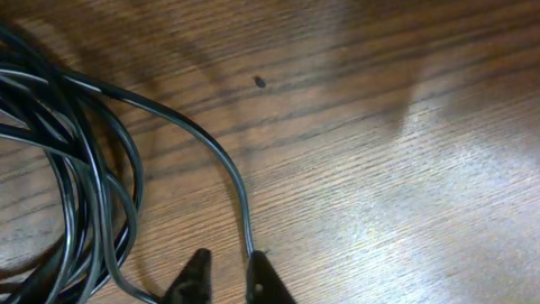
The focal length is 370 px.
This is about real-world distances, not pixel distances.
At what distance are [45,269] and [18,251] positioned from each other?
0.012m

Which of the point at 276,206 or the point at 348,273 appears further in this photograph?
the point at 348,273

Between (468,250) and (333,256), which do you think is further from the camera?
(468,250)

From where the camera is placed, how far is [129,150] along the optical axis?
0.121 m

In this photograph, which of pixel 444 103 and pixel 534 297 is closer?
pixel 444 103

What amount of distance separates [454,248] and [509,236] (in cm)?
3.7

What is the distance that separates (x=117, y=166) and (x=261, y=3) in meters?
0.075

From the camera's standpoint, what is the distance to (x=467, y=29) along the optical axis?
0.497 ft

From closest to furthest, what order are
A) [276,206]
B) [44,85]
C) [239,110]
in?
1. [44,85]
2. [239,110]
3. [276,206]

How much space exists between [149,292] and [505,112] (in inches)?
7.03

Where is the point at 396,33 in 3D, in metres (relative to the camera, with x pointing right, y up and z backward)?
(0.048, 0.045, -0.142)

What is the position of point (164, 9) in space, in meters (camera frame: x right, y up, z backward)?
(-0.033, 0.045, -0.111)

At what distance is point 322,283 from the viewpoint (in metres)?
0.182

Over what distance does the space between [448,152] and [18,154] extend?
0.576 ft

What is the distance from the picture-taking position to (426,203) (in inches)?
7.21

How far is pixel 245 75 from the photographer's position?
0.128m

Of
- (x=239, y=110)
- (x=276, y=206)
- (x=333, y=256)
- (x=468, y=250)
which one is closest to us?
(x=239, y=110)

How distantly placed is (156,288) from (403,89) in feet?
0.432

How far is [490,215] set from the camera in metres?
0.202

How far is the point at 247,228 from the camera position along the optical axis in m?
0.151

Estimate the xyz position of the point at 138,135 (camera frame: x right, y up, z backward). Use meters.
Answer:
(-0.046, 0.006, -0.124)

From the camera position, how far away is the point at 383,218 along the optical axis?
17.8cm

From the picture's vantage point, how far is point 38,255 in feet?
0.422
